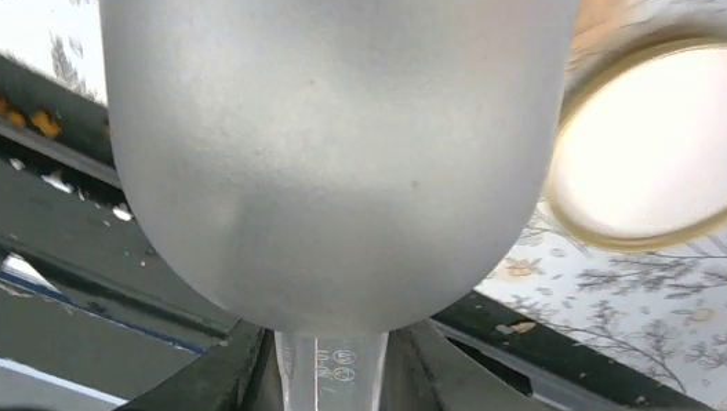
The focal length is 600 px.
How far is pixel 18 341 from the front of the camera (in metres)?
0.272

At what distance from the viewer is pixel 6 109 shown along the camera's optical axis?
22.1cm

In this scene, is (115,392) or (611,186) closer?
(611,186)

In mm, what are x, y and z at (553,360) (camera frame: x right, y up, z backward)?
(104, -85, -326)

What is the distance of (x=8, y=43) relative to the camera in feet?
0.617

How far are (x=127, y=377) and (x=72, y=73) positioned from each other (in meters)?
0.163

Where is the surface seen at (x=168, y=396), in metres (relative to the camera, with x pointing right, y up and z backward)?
(-0.027, -0.027, -0.081)

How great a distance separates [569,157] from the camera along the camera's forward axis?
221 mm

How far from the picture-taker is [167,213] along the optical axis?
0.083 metres

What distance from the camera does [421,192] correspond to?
0.081m

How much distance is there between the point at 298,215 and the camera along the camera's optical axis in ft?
0.261

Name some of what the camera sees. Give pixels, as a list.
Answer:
- clear plastic scoop (341, 101)

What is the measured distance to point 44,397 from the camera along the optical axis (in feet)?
0.991

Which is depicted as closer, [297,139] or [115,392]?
[297,139]

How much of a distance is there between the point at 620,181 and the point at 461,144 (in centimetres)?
16.8

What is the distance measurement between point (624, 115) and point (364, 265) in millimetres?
160

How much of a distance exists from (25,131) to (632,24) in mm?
219

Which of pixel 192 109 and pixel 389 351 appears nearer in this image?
pixel 192 109
